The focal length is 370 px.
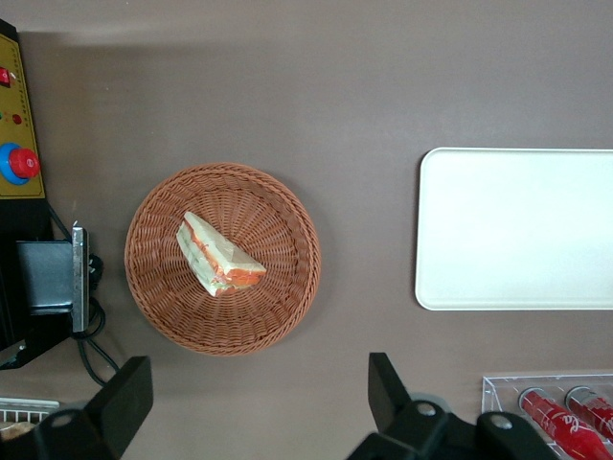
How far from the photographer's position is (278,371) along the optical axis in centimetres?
63.4

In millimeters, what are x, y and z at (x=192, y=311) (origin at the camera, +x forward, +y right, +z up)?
(603, -190, -125)

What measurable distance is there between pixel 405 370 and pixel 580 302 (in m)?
0.317

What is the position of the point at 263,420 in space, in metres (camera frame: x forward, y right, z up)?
(0.645, -0.079, -0.323)

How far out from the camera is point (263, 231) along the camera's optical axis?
0.588 metres

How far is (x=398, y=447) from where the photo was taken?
82mm

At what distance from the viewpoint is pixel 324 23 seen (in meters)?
0.566

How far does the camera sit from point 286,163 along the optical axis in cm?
59.1

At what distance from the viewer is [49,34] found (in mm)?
563

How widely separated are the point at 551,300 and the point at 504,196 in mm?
197

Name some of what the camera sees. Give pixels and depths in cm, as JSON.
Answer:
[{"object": "round wicker basket", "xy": [163, 287], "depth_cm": 59.1}]

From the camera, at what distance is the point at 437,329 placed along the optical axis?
629 mm

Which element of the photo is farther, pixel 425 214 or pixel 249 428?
pixel 249 428

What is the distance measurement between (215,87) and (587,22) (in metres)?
0.583

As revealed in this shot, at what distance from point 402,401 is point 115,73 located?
639mm

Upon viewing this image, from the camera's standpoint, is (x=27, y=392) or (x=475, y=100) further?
(x=27, y=392)

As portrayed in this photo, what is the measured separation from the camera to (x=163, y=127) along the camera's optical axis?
1.908ft

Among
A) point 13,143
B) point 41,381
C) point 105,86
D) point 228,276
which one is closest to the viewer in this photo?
point 228,276
